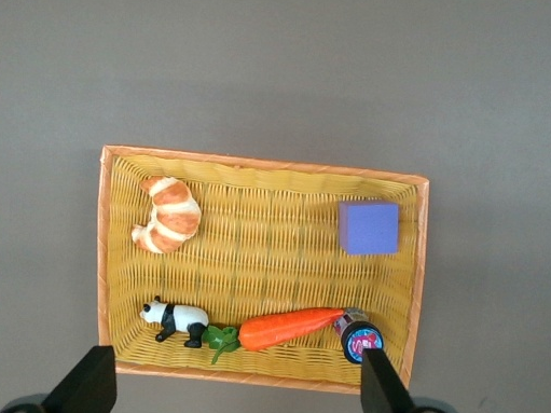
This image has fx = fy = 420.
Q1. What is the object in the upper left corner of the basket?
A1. A croissant

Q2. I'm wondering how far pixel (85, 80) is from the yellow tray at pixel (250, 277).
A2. 0.340 meters

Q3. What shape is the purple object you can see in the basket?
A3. It is a box-like block with flat sides.

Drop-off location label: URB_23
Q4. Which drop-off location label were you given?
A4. URB_23

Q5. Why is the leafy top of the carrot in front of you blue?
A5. The carrot's leafy top is not blue; it is green.

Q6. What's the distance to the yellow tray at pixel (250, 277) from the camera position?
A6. 0.569 meters

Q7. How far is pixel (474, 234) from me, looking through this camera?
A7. 0.580 meters

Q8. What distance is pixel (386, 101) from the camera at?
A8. 0.558 meters

